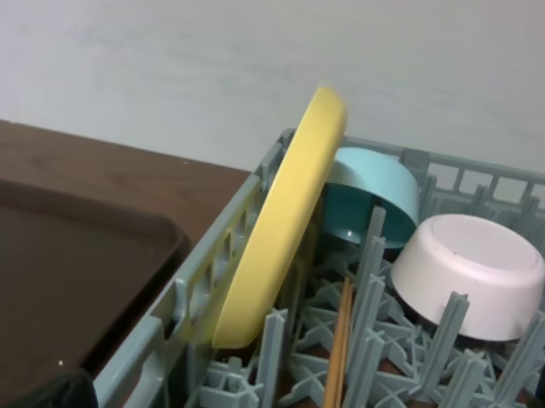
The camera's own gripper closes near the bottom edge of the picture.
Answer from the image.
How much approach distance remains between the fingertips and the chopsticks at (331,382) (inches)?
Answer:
5.7 inches in the pointing direction.
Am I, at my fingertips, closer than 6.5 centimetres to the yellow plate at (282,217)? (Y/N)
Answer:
N.
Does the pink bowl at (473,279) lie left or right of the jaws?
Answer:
Going by the photo, right.
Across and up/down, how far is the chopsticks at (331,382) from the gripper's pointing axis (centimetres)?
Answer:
It's 1.5 centimetres to the right and 12.5 centimetres down.
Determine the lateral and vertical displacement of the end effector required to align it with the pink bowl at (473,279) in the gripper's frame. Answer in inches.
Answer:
The in-plane displacement from the gripper axis to the pink bowl at (473,279) amounts to 4.4 inches to the right and 3.0 inches down.
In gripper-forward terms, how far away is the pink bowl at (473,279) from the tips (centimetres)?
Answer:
Roughly 19.4 centimetres.
